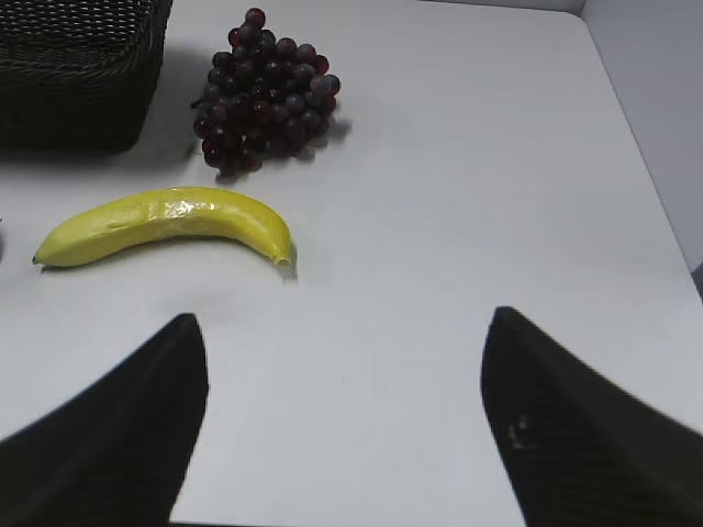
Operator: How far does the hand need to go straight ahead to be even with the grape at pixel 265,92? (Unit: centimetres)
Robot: Around 40.5 centimetres to go.
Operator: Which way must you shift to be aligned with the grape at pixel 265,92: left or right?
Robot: My answer: left.
